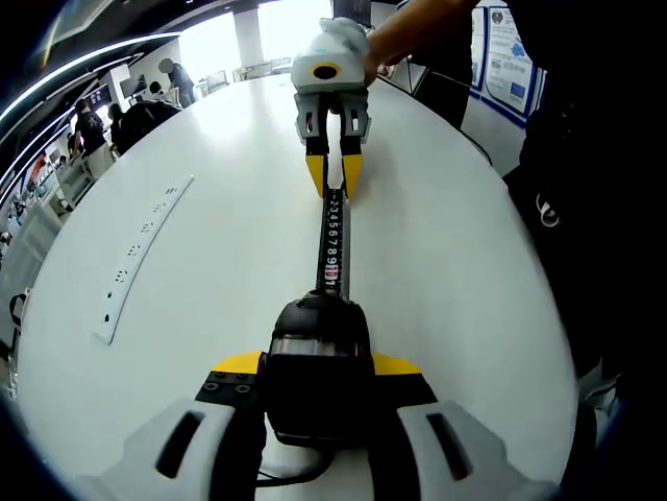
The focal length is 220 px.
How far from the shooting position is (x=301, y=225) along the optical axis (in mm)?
231

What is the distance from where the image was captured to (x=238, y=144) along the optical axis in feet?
1.250

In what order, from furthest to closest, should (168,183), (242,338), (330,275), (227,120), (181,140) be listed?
(227,120)
(181,140)
(168,183)
(330,275)
(242,338)

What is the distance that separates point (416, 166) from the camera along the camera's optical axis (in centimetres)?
30.8

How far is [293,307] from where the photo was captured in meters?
0.091

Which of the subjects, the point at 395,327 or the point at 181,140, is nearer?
the point at 395,327

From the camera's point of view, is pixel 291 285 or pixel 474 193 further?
pixel 474 193

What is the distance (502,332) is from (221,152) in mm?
508

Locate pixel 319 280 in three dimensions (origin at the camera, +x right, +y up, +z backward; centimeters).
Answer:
(-0.5, -2.5, -18.6)

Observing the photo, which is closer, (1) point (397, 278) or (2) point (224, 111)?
(1) point (397, 278)

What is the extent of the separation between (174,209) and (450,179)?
0.423 m

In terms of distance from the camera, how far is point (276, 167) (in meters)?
0.309

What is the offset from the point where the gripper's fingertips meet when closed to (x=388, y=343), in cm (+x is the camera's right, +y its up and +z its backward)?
(4.5, -1.3, -3.9)

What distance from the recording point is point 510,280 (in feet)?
0.588

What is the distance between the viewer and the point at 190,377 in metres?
0.134

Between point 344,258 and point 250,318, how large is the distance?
9.8cm

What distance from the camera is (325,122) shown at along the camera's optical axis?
227mm

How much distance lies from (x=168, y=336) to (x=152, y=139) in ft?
2.752

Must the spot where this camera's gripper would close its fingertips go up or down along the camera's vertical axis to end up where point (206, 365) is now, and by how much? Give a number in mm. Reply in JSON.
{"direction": "down", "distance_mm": 35}

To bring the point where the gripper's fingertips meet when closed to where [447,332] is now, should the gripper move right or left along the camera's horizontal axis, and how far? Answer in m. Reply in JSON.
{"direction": "right", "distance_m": 0.100}

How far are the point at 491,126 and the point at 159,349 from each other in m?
2.458

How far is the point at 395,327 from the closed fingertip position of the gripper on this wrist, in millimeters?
71

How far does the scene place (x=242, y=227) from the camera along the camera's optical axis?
233 mm

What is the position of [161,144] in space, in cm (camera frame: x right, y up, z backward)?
(-52.0, 33.8, -48.6)

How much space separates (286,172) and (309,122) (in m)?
0.094

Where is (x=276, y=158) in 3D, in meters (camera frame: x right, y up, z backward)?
(-0.079, 0.151, -0.328)

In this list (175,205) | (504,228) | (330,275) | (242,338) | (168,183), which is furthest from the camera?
(168,183)
